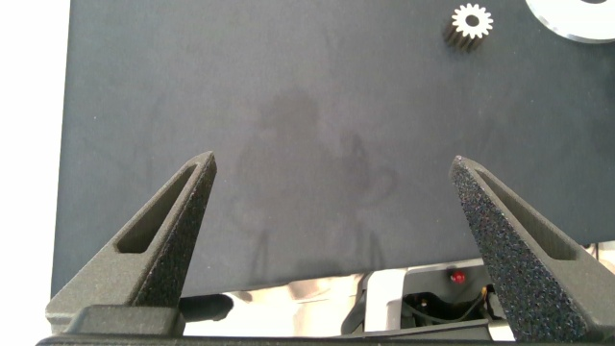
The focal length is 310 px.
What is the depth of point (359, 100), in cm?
33.3
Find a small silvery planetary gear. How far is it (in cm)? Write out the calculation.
Position in the image: (468, 28)
Edges: (452, 19), (486, 35)
Size in the image = √((486 - 452)² + (35 - 19)²) = 38 px
Real size ≈ 3.9 cm
Depth = focal length · real size / size in the image = 310 · 3.9 / 38 = 31.8 cm
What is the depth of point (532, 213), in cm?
9.1
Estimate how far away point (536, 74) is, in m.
0.338
